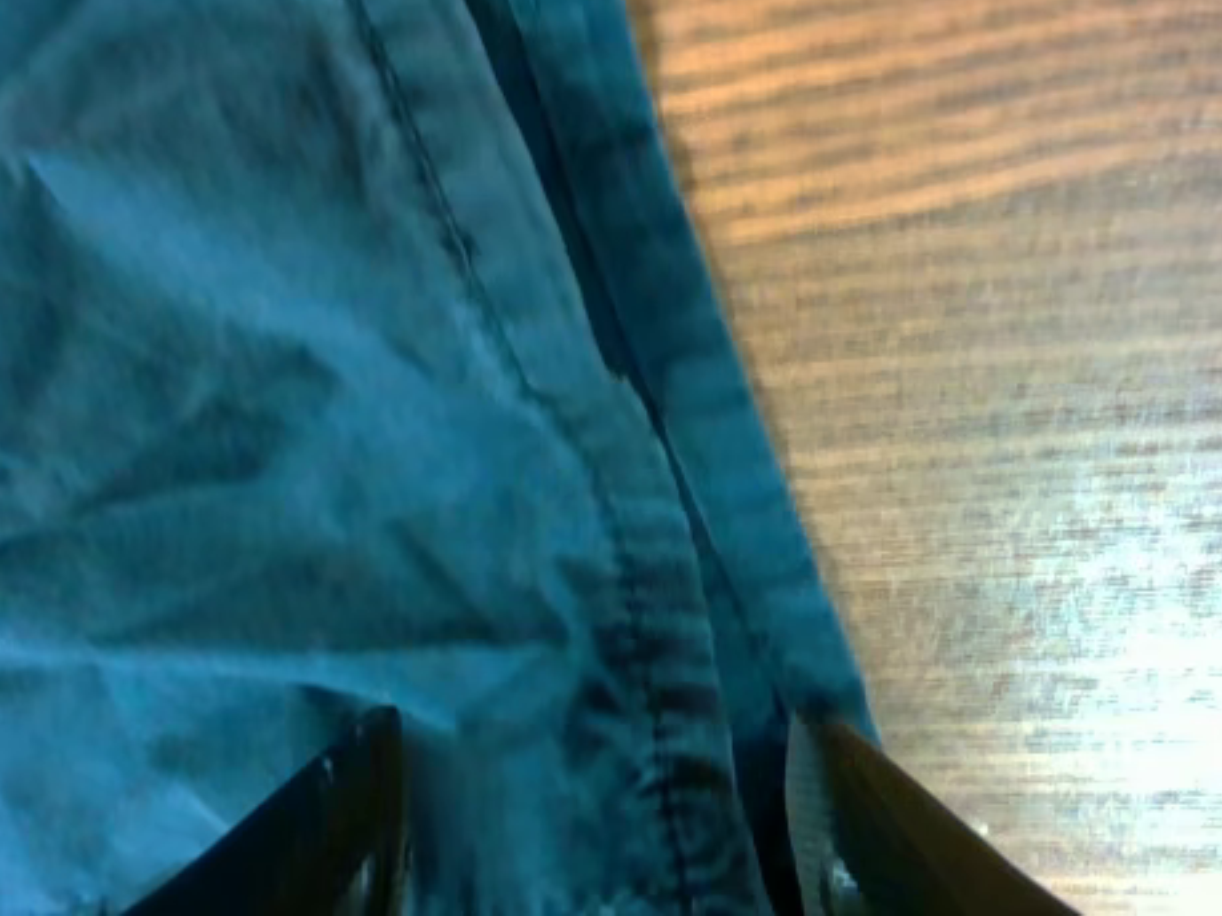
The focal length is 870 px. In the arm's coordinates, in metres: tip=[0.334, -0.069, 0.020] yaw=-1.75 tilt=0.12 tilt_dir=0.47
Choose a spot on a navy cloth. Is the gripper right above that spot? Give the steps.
Navy cloth: at (272, 446)
Where the gripper would land: (632, 617)
Offset right in the picture ≈ -0.051 m
Offset up in the picture ≈ 0.023 m
Picture right, in the arm's axes = (cos(yaw), sin(yaw)) = (cos(-1.75), sin(-1.75)) = (-0.178, -0.984)
Picture up, in the arm's axes = (-sin(yaw), cos(yaw)) = (0.984, -0.178)
Move = offset right * picture right + offset up * picture up = -0.051 * (-0.178, -0.984) + 0.023 * (0.984, -0.178) = (0.032, 0.046) m
New position = tip + move = (0.334, -0.069) + (0.032, 0.046) = (0.366, -0.023) m
Length of the move = sqrt(0.032^2 + 0.046^2) = 0.056 m
Lined up (within 0.02 m)? 0.056 >= 0.02, so no
